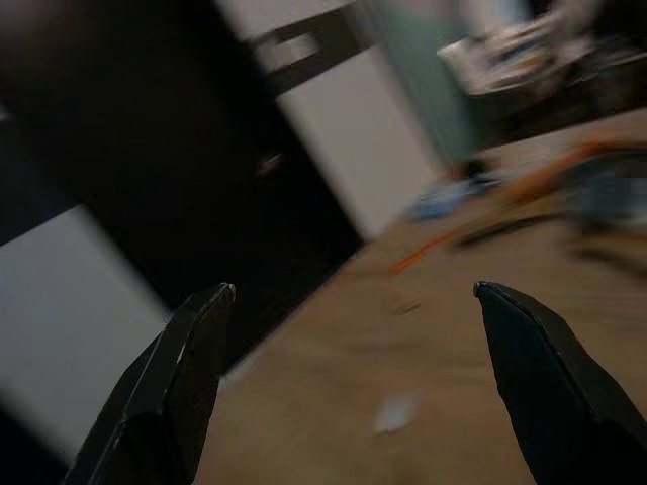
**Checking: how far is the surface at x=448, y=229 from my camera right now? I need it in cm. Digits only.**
61.8

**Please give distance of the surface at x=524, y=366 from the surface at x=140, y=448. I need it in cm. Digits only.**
7.3

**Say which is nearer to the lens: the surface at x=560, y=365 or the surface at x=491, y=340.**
surface at x=560, y=365

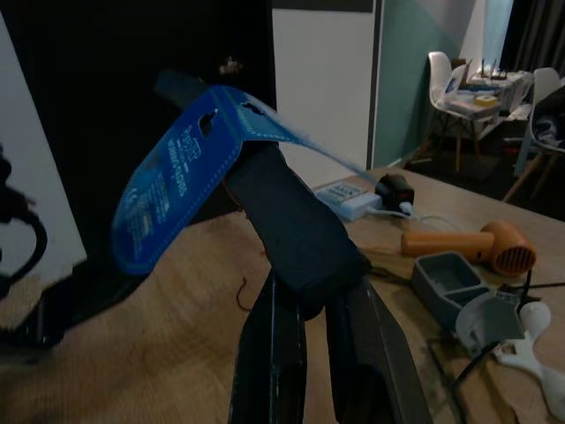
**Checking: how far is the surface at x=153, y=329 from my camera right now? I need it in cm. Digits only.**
36.0

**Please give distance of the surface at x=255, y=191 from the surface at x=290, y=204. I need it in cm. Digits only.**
1.3

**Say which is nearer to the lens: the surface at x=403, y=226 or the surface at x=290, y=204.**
surface at x=290, y=204

